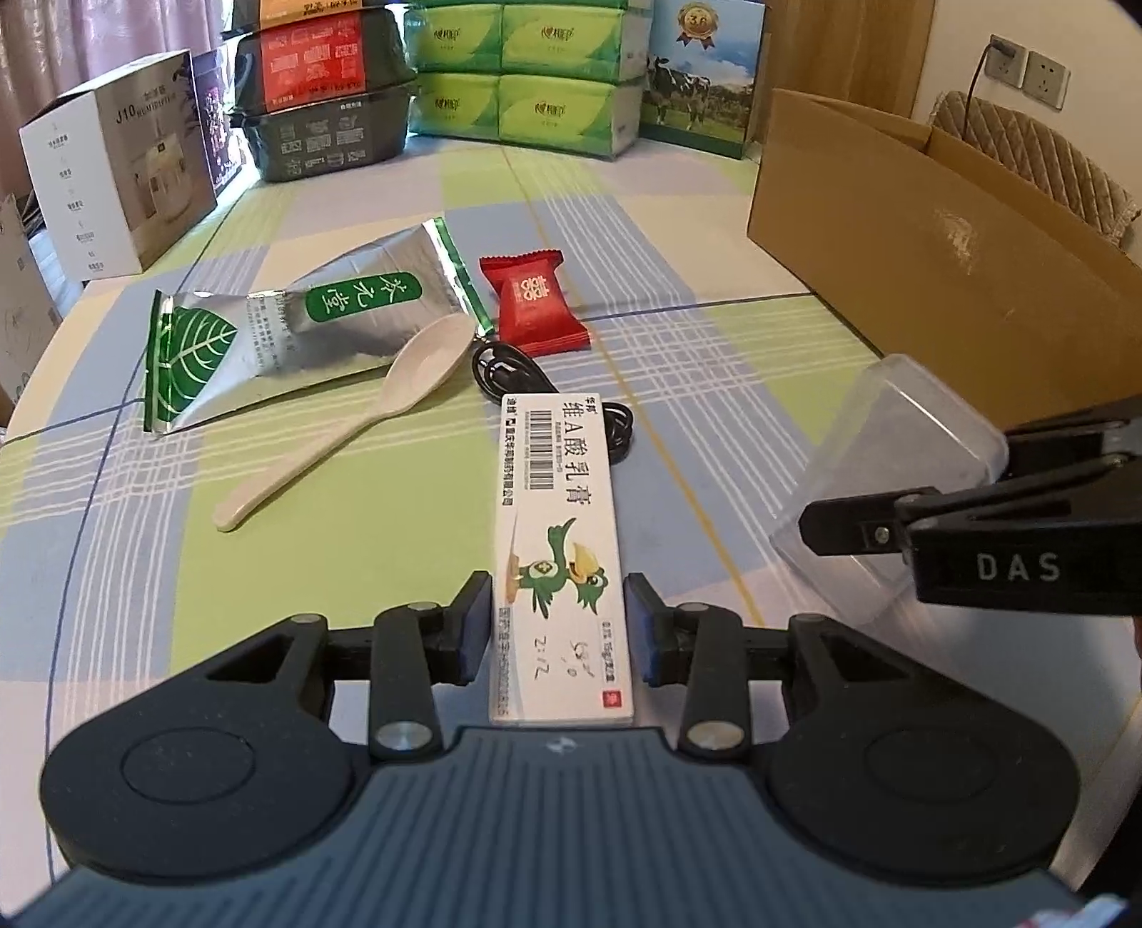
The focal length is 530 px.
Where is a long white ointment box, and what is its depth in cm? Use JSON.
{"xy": [557, 515], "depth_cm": 15.8}
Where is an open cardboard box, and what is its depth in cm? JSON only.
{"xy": [928, 236], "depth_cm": 22.1}
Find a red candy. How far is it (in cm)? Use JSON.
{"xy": [532, 304], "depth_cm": 27.3}
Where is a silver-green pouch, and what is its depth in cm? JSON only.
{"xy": [286, 322], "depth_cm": 23.1}
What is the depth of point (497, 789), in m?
0.051
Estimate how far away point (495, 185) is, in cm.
42.9
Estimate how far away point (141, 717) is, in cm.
5.0
